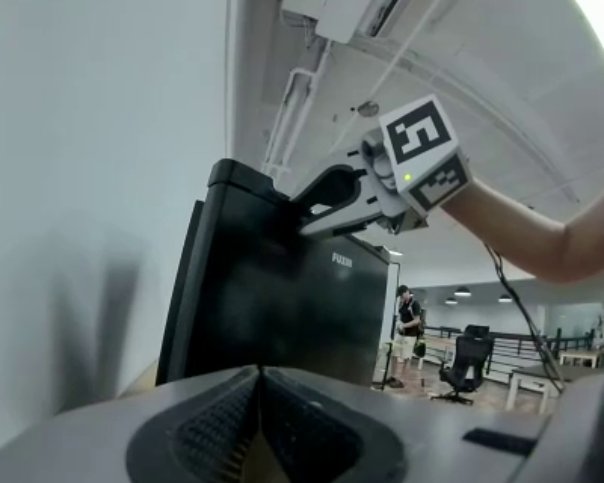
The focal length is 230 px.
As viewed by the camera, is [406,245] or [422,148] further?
[406,245]

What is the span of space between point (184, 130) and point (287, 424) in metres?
0.861

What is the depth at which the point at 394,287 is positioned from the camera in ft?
8.484

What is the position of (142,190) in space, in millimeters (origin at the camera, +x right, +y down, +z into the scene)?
(-383, -131, 469)

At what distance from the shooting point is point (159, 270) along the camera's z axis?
697mm

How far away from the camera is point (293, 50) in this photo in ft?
6.914

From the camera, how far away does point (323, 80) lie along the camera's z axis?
251.8 centimetres

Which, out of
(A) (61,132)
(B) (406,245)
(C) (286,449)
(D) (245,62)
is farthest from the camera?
(B) (406,245)

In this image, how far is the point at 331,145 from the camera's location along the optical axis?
381.6 cm

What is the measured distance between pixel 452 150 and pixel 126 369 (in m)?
0.793

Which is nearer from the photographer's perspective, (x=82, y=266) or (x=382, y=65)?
(x=82, y=266)

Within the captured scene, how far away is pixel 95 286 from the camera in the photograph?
31.7 cm

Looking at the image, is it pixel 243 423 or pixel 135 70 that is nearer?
pixel 243 423

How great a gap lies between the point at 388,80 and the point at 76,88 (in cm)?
308.2

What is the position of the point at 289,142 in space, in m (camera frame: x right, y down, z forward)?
(-0.124, -1.137, 2.527)

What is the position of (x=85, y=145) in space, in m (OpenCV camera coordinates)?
(-0.310, -0.150, 0.232)

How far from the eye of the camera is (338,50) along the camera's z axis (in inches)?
81.87

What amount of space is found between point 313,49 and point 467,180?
6.815ft

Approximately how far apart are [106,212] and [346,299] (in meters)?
0.455

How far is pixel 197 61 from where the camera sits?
1.951 feet

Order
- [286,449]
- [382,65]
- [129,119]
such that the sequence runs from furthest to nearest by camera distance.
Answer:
[382,65] → [129,119] → [286,449]

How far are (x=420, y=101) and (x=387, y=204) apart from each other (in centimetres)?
10.2

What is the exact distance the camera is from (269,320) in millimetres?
249
